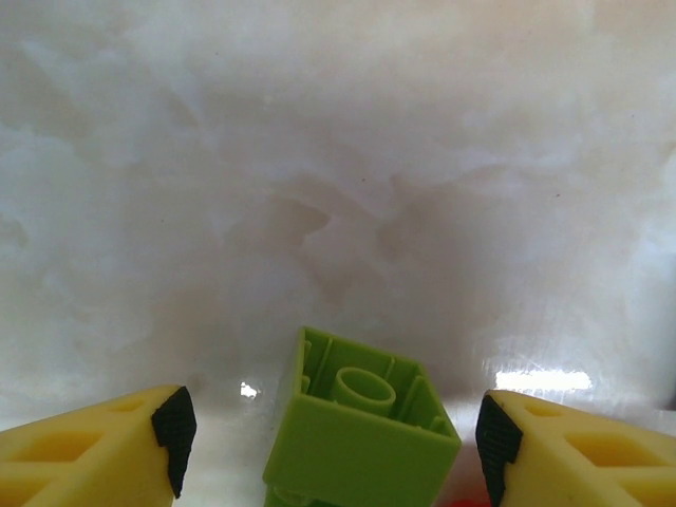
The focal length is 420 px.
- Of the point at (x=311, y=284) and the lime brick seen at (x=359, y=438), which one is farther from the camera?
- the point at (x=311, y=284)
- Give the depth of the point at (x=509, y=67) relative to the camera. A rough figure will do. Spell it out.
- nine centimetres
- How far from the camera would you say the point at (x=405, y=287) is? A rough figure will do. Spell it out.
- ten centimetres
